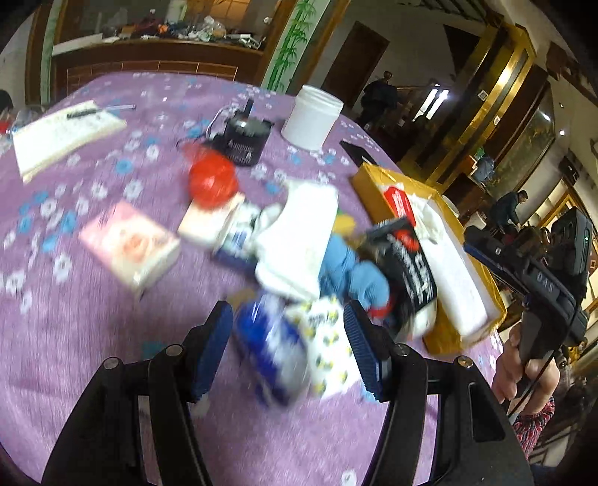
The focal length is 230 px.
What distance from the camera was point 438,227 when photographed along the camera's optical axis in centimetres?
33.8

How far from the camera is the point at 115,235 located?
5.47 inches

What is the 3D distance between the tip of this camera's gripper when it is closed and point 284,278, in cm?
2.5

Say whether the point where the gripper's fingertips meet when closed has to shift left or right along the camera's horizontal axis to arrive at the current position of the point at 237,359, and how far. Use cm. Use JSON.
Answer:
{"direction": "left", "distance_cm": 3.4}

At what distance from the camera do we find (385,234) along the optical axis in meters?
0.20

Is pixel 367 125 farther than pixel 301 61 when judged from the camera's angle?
Yes

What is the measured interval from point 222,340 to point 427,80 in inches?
214.11

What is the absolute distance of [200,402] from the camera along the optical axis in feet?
0.38

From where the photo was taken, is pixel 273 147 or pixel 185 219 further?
pixel 273 147

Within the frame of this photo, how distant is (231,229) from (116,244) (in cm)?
9.0

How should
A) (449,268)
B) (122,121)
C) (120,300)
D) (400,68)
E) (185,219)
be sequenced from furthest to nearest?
(400,68)
(449,268)
(122,121)
(185,219)
(120,300)

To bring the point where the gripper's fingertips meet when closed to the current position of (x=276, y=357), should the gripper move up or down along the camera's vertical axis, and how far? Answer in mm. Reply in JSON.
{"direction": "down", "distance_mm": 34}

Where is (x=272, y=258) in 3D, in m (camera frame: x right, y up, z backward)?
(-0.009, -0.009, -0.150)

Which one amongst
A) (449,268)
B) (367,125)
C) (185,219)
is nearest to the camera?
(185,219)

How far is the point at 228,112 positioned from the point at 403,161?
221.3 cm

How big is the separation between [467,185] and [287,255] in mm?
2863

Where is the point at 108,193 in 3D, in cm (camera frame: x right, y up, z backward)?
(-18.5, 5.4, -18.3)

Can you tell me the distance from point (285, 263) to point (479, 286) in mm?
408

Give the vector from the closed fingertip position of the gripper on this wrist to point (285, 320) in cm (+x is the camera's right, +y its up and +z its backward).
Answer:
(-0.1, -1.4, -1.2)

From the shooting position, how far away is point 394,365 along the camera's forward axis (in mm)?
68

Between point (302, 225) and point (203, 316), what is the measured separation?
0.326 ft

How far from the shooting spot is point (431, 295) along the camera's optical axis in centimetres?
18.3

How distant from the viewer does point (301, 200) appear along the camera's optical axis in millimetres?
180

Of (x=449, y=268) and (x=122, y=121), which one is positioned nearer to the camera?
(x=122, y=121)

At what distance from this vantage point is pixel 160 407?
0.05 m

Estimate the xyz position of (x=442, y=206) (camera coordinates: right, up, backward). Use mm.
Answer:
(339, 85, -416)

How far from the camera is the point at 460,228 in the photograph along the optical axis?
373mm
